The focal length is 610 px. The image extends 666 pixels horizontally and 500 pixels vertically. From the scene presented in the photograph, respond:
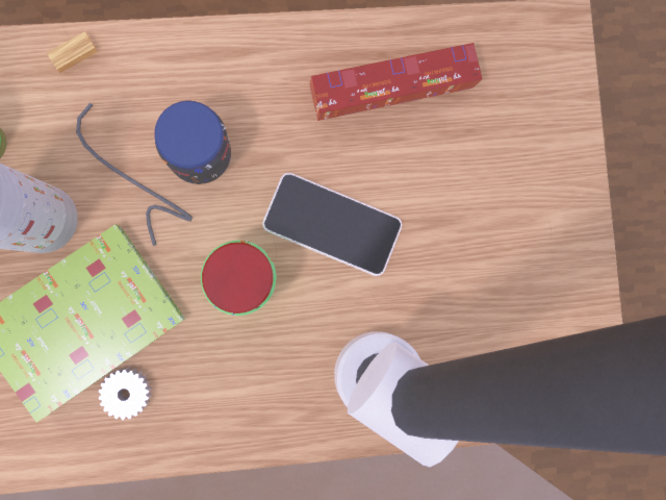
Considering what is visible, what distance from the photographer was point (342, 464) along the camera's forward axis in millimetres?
1152

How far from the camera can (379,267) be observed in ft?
2.271

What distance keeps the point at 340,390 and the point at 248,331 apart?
12.2 centimetres

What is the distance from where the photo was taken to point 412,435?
1.629ft

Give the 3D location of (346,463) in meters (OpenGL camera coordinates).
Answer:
(0.024, -0.405, -1.157)

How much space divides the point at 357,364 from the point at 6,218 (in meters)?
0.370

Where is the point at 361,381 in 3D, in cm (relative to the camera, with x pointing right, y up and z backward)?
(2.6, -11.9, -55.1)

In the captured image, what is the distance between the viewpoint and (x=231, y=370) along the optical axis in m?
0.677

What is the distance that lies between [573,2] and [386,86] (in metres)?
0.265

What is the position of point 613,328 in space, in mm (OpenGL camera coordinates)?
(123, -34, -271)

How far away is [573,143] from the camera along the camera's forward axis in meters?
0.732

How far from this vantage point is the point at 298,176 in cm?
68.8

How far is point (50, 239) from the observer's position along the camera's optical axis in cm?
61.1

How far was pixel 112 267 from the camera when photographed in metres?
0.647

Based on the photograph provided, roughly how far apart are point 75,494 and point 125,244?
66.9 cm

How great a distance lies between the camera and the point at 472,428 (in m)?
0.375
